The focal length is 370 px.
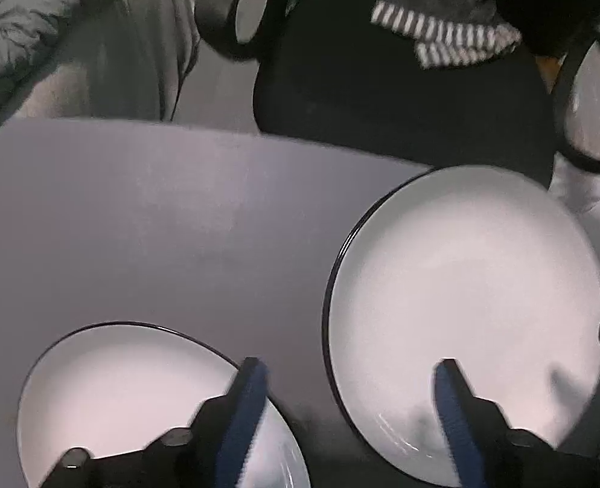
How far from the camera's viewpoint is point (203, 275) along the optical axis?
0.200 m

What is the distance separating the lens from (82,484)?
5.9 centimetres

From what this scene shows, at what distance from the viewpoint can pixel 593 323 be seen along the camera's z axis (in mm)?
167

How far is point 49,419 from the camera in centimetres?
15.9

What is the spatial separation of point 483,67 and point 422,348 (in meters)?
0.512

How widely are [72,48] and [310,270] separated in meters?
0.664

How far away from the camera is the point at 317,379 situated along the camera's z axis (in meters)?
0.192

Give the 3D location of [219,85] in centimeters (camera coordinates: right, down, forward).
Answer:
(-24.2, -45.7, 99.2)

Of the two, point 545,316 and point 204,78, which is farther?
point 204,78

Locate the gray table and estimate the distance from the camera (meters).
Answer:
(139,223), 0.204 meters

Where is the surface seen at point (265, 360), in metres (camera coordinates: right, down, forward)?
(-0.019, 0.062, 0.193)

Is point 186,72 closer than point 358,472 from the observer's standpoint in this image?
No

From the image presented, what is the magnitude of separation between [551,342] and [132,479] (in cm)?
22.6

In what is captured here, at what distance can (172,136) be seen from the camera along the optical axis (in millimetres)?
215

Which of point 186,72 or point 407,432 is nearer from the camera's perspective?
point 407,432

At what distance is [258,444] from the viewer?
16.7cm

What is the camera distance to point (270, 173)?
21.3 cm

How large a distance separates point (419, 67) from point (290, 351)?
0.472 m
